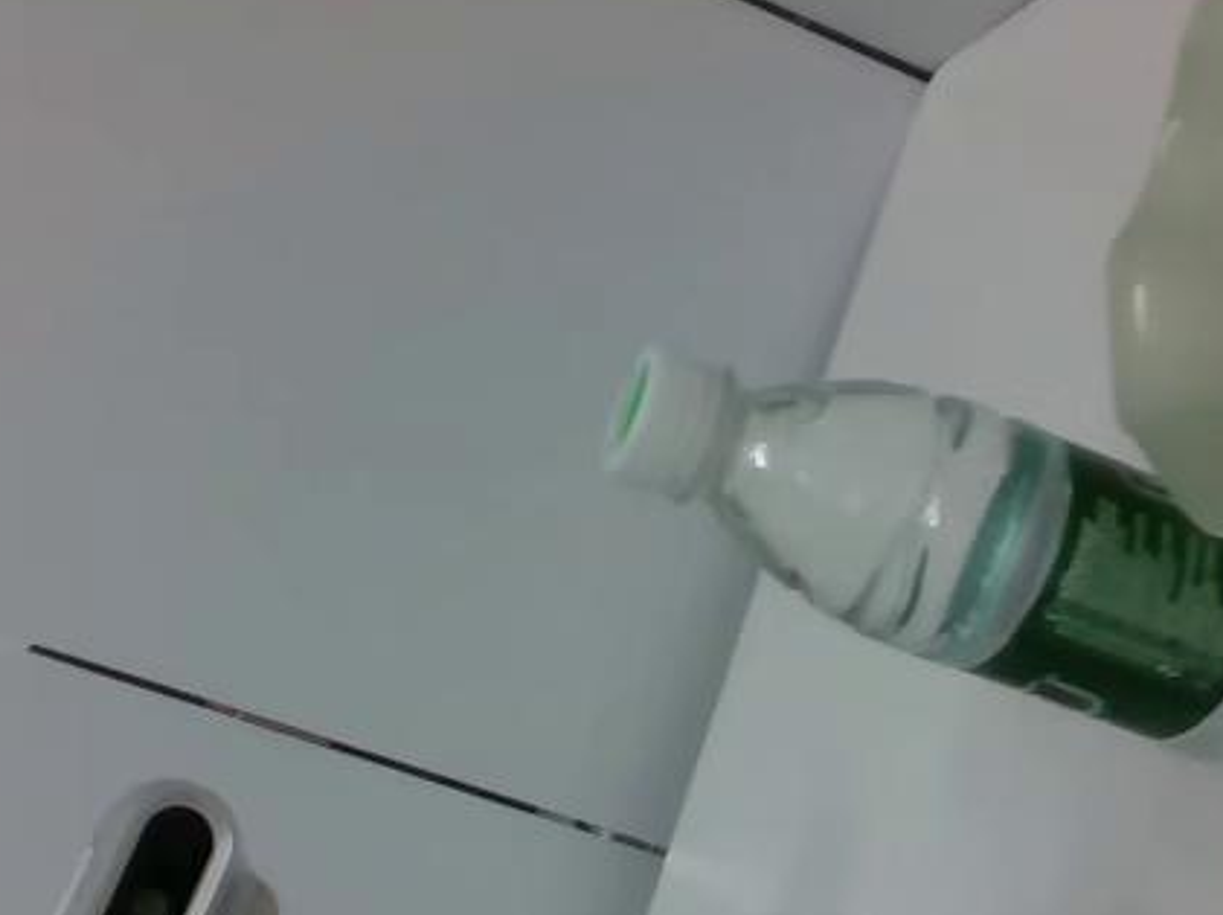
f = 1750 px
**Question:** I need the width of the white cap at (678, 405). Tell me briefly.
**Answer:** Approximately 0.025 metres.

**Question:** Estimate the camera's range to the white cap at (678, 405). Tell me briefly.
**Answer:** 0.381 metres.

